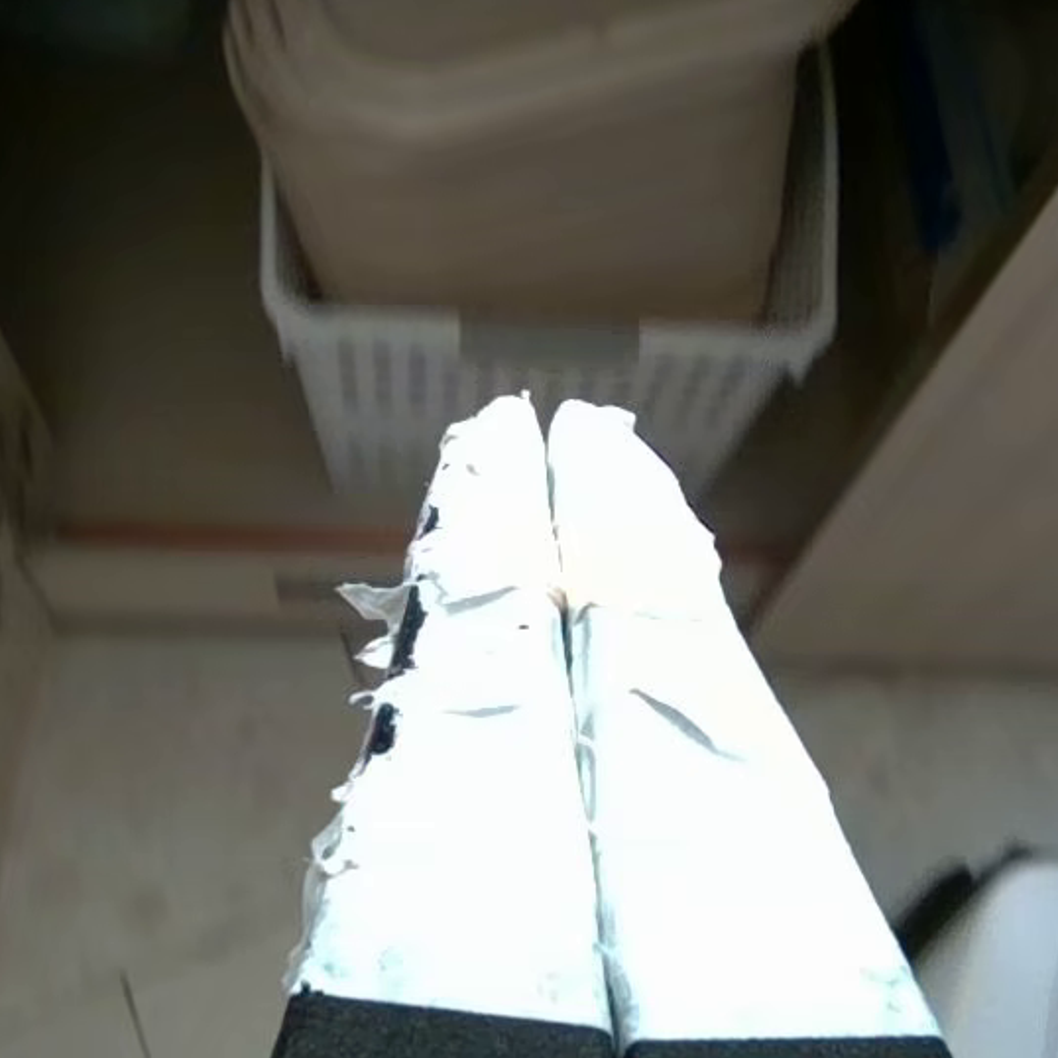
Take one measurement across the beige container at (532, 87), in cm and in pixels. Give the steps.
Physical size: about 22.4 cm
Edges: (235, 76), (793, 97)
Size in pixels = sqrt((793 - 235)^2 + (97 - 76)^2) = 558 px
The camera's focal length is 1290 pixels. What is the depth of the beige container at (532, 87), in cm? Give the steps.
Distance from the camera = focal length * physical size / size in pixels = 1290 * 22.4 / 558 = 51.8 cm
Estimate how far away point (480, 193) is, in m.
0.52
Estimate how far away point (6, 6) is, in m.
0.90
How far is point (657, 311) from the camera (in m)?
0.60
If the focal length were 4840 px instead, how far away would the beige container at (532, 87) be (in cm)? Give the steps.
Distance from the camera = focal length * physical size / size in pixels = 4840 * 22.4 / 558 = 194.3 cm
